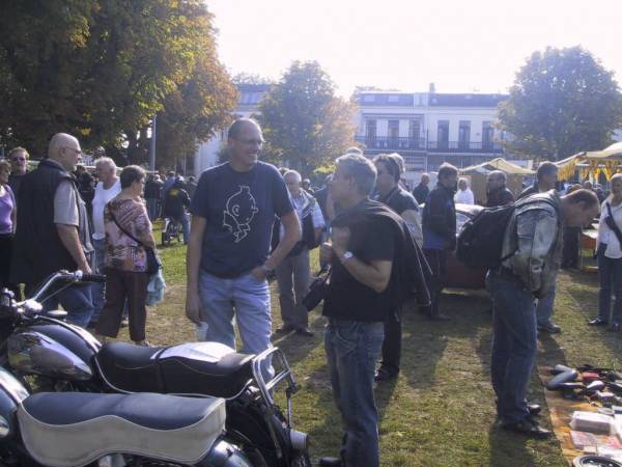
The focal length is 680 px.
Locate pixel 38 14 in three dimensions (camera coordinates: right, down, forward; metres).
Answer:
(-5.68, -4.57, 14.16)

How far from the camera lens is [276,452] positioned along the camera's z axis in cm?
304

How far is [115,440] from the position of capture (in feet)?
8.26

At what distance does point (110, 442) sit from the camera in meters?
2.52

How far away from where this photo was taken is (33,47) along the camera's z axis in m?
15.8

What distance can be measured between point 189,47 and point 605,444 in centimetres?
1942

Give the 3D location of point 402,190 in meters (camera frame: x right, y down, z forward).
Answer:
(0.89, -0.42, 6.56)

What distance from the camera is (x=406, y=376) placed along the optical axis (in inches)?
245

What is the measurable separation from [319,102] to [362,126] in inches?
692

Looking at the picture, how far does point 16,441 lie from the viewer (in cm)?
279

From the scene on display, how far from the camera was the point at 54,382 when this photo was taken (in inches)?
130

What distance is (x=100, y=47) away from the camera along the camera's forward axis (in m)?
19.0

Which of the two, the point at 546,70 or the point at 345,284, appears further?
the point at 546,70

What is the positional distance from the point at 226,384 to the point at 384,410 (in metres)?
2.59

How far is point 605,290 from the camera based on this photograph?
27.9 feet

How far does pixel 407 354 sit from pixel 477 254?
2.45 meters

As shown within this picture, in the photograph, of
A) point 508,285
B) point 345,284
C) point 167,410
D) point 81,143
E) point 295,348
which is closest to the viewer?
point 167,410

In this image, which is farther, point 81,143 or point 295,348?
point 81,143

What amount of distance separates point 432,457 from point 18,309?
2.76 m

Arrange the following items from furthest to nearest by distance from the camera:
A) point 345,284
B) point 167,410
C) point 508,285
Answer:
point 508,285
point 345,284
point 167,410

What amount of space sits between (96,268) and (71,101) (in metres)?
13.6

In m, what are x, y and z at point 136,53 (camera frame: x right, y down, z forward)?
(-5.12, -5.27, 19.91)
